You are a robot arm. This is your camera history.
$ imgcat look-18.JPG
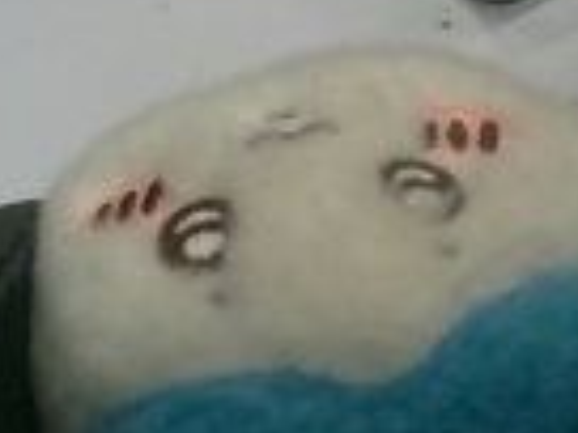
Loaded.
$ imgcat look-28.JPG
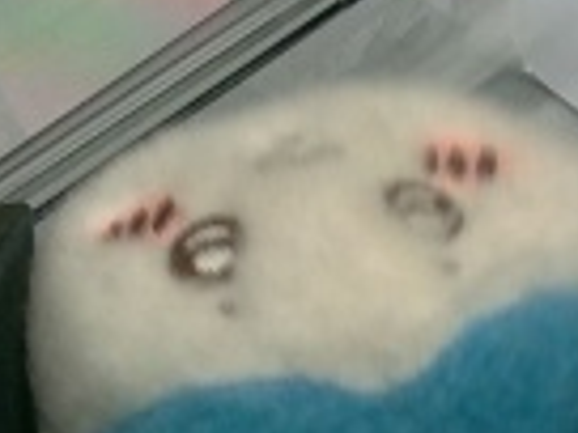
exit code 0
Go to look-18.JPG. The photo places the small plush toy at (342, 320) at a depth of seven centimetres.
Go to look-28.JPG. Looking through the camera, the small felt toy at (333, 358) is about eight centimetres away.
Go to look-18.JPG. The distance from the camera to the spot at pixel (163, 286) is eight centimetres.
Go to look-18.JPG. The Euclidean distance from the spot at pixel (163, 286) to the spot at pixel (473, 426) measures three centimetres.
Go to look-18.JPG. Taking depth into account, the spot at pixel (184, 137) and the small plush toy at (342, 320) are three centimetres apart.
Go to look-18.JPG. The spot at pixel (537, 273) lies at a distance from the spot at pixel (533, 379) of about one centimetre.
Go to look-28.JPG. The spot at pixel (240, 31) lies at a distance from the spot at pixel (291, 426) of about seven centimetres.
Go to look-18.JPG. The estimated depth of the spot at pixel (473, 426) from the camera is seven centimetres.
